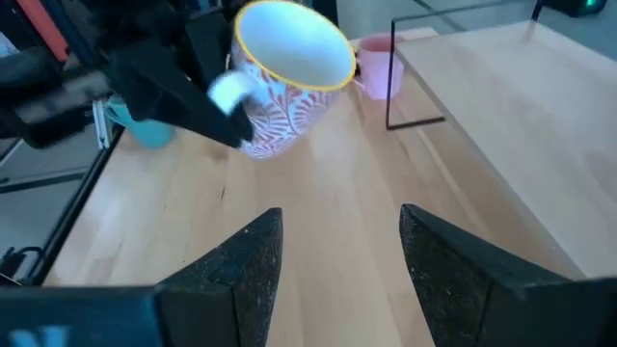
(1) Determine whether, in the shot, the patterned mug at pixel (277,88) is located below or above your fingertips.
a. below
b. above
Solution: b. above
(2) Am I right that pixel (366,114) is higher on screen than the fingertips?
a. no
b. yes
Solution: b. yes
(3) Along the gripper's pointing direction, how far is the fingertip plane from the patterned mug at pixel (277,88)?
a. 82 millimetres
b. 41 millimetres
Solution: a. 82 millimetres
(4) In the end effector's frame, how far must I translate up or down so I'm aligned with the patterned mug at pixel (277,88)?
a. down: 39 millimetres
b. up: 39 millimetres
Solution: b. up: 39 millimetres
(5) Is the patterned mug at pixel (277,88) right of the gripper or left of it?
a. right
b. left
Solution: b. left
